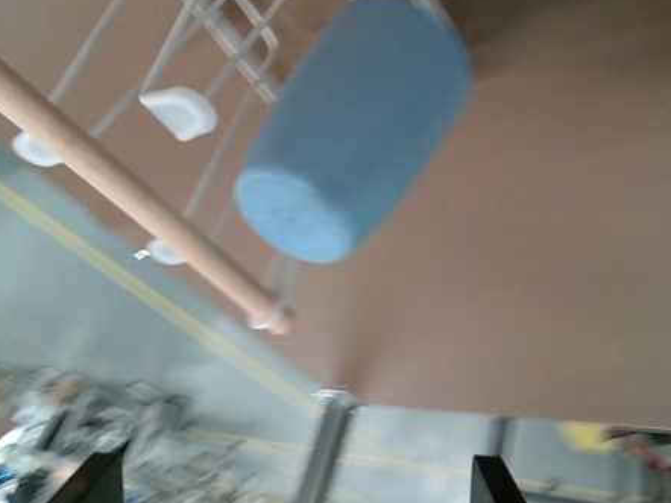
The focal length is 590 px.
In terms of distance to the camera, which is greater: the spot at (462, 157) or the spot at (665, 52)?
Looking at the spot at (462, 157) and the spot at (665, 52), the one further back is the spot at (462, 157).
For this image, determine the depth of the spot at (330, 72).
The range from the camera to the spot at (330, 72) is 230 mm.
What's the depth of the spot at (246, 79) in this frame?
Seen from the camera, the spot at (246, 79) lies at a depth of 394 mm.
If you stretched a string from the spot at (665, 52) straight to the spot at (246, 79), how long would it be?
The distance of the spot at (665, 52) from the spot at (246, 79) is about 248 mm.
which one closer to camera, the spot at (495, 366) or the spot at (387, 49)?
Of the spot at (495, 366) and the spot at (387, 49), the shallower in depth is the spot at (387, 49).
